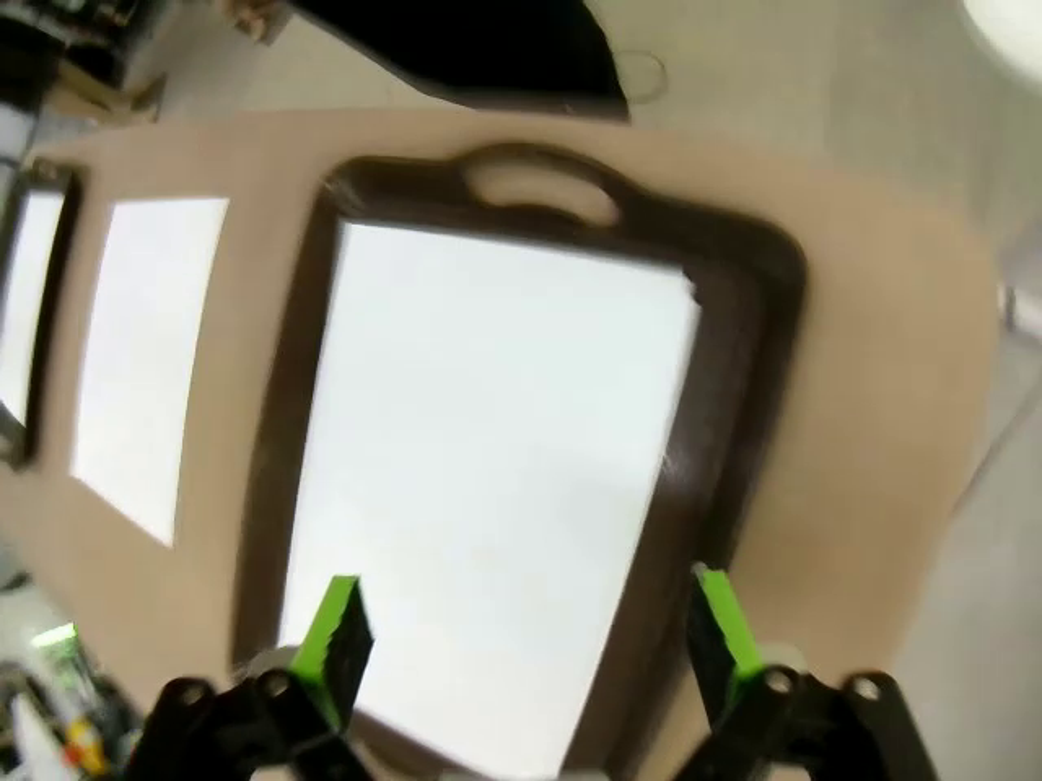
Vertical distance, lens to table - 0.291 metres
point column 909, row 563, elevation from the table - 0.000 metres
